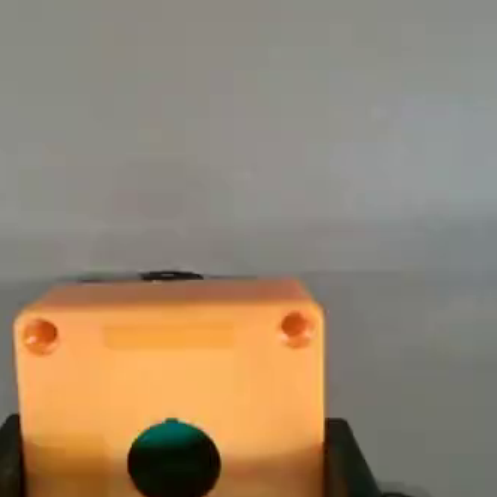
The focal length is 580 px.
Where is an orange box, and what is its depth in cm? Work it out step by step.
Location: (122, 361)
Endpoints: (23, 442), (323, 436)
Span in pixels = √((323 - 23)² + (442 - 436)²) = 300 px
Real span ≈ 6.9 cm
Distance from the camera = focal length · real span / span in pixels = 580 · 6.9 / 300 = 13.3 cm
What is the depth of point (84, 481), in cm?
13.3
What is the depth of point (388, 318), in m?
0.23
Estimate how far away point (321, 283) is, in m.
0.23
